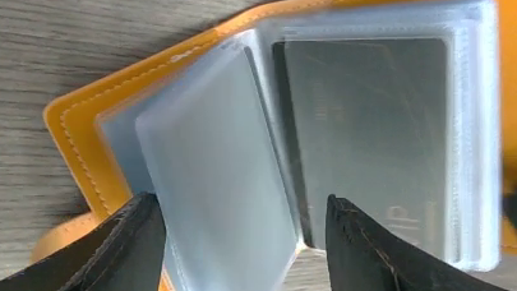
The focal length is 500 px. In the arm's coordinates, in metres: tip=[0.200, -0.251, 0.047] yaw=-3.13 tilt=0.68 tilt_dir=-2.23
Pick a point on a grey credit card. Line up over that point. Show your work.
Grey credit card: pixel (365, 101)
Where the gripper would land: (228, 195)
Gap right in the picture ≈ 0.041 m
Gap up in the picture ≈ 0.029 m
Picture right, in the arm's axes = (cos(yaw), sin(yaw)) = (cos(-3.13), sin(-3.13)) = (-1.000, -0.012)
Picture up, in the arm's axes = (-sin(yaw), cos(yaw)) = (0.012, -1.000)
Move = gap right × picture right + gap up × picture up = 0.041 × (-1.000, -0.012) + 0.029 × (0.012, -1.000) = (-0.041, -0.029) m
Goal = tip + move = (0.200, -0.251) + (-0.041, -0.029) = (0.159, -0.280) m
Distance to move = √((-0.041)² + (-0.029)²) = 0.050 m
Lined up to begin with (within 0.02 m)? 0.050 ≥ 0.02, so no
